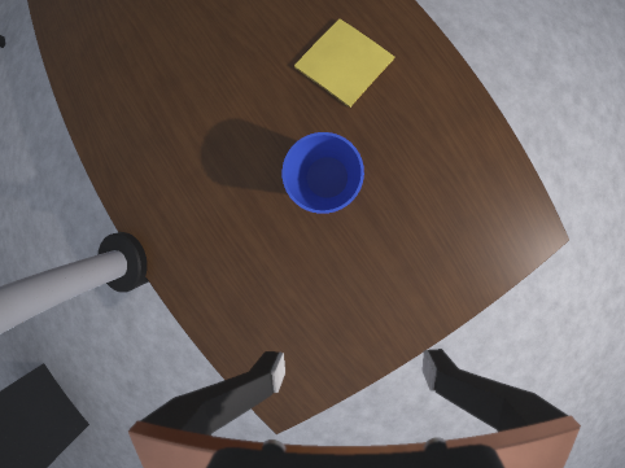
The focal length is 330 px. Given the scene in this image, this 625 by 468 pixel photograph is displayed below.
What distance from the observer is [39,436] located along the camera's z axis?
3.356ft

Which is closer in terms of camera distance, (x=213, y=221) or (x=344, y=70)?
(x=344, y=70)

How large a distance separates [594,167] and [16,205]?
270.9 centimetres

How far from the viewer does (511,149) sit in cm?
38.3

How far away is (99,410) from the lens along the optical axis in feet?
4.336

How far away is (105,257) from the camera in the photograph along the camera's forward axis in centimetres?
39.5

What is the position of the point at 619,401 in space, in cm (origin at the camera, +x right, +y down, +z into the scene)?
(163.9, 91.2, 105.1)

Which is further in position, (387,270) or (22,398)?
(22,398)

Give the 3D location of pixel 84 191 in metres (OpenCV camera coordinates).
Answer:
(-0.982, -0.187, 1.180)

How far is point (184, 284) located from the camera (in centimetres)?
44.9

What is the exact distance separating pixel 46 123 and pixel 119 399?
137.1cm

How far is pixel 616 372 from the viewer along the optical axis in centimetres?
103.9

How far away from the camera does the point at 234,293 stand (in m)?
0.443

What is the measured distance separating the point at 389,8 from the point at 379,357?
494mm

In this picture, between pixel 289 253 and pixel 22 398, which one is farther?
pixel 22 398

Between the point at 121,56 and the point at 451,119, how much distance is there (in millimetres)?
516

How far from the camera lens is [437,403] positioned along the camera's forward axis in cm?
113.7
